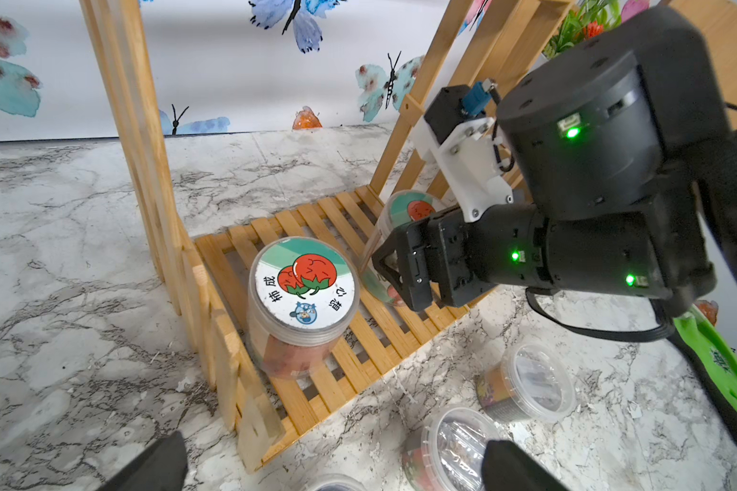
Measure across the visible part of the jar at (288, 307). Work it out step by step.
Real size ≈ 7.8 cm
Endpoints: (247, 306), (357, 310)
Size in the image = √((357 - 247)² + (310 - 306)²) = 110 px
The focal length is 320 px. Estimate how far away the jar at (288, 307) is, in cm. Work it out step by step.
Distance = focal length · real size / size in the image = 320 · 7.8 / 110 = 22.7 cm
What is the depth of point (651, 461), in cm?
36.9
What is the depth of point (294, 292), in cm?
22.7
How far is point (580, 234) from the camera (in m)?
0.150
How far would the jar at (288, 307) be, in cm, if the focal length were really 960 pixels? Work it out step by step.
Distance = focal length · real size / size in the image = 960 · 7.8 / 110 = 68.1 cm
